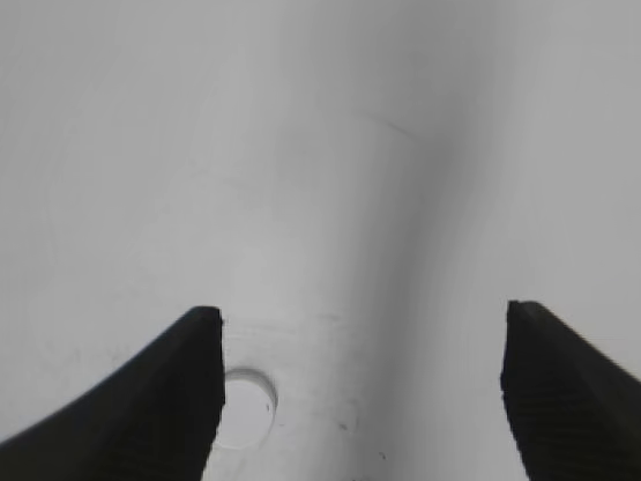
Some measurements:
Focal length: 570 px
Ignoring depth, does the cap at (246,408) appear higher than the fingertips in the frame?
no
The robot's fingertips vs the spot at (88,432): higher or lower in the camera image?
higher
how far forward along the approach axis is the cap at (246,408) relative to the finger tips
15 centimeters
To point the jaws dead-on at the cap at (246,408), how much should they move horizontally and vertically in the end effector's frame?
6 centimeters left, then 15 centimeters down
